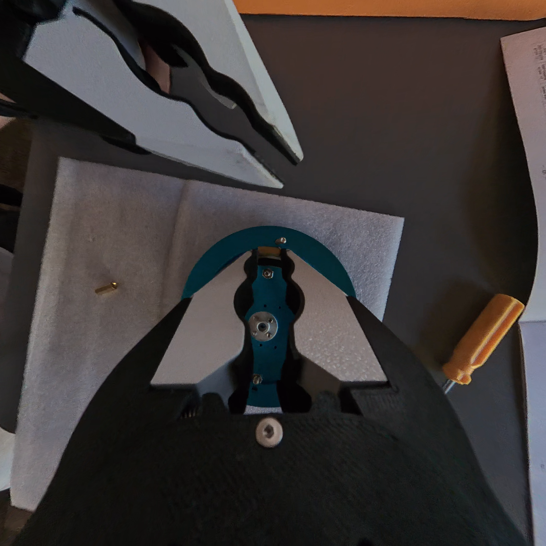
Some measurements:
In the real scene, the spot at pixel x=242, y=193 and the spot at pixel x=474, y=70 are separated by 18.9 cm, point to point.
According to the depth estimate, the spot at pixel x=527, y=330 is 16.5 cm from the camera.
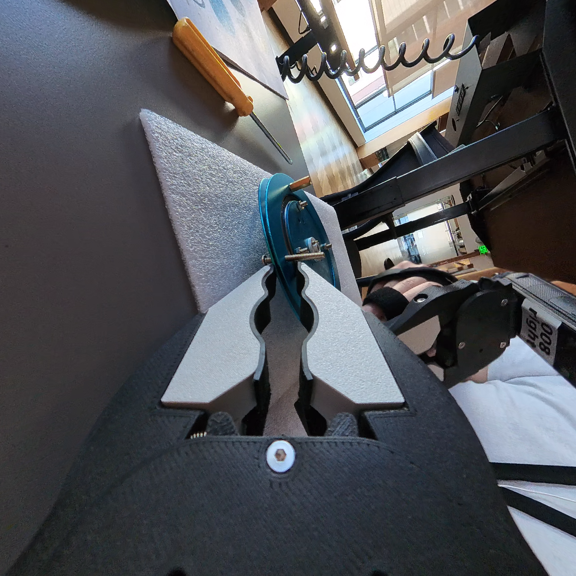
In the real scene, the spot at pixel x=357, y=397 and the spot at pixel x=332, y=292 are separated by 5.0 cm, point to point.
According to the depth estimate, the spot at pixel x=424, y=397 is 6.5 cm from the camera.
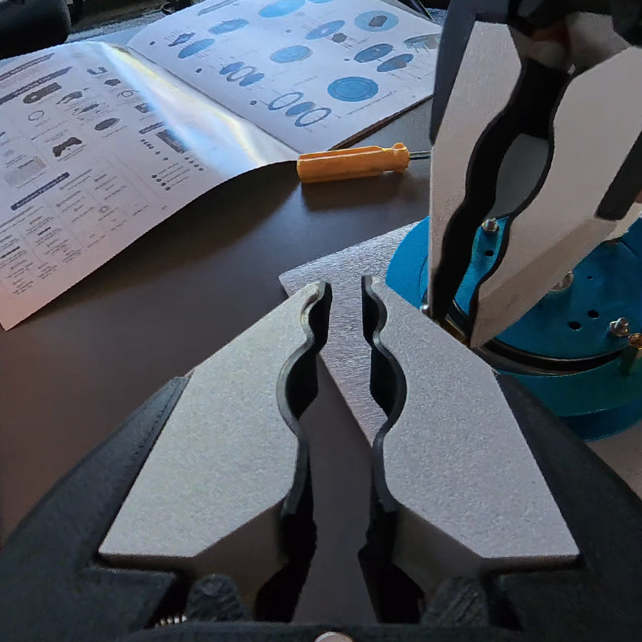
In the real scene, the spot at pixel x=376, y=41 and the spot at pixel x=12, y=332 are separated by 36.6 cm, point to point.
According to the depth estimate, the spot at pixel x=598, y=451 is 16.9 cm from the camera.
